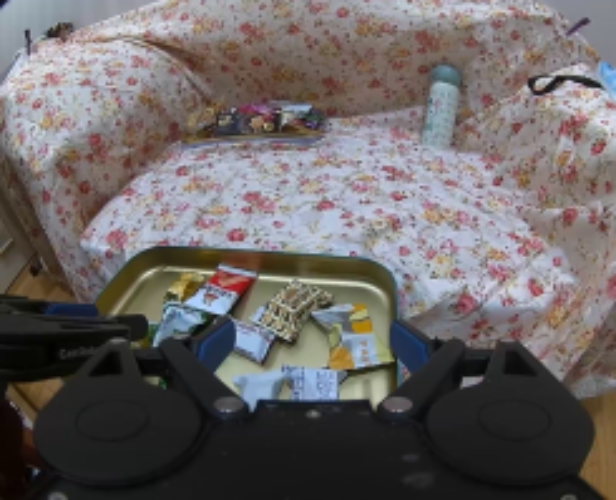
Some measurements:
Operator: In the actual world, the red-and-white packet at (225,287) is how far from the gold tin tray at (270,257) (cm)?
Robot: 5.6 centimeters.
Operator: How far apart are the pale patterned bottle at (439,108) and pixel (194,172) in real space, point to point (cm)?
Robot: 49.5 centimeters.
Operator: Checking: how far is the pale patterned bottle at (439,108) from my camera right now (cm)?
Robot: 49.4 centimeters.
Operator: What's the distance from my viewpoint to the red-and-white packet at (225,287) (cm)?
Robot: 28.5 centimeters.
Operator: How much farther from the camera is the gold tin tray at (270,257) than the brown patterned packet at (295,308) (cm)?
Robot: 4.8 centimeters.
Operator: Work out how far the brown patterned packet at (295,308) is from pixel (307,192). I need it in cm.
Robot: 21.0 centimeters.
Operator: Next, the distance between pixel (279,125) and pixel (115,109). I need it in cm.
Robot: 34.3 centimeters.
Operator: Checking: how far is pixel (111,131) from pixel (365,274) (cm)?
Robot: 52.4 centimeters.
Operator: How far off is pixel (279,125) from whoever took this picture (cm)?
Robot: 53.2 centimeters.
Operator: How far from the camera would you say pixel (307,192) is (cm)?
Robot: 41.0 centimeters.
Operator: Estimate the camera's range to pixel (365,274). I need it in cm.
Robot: 28.7 centimeters.
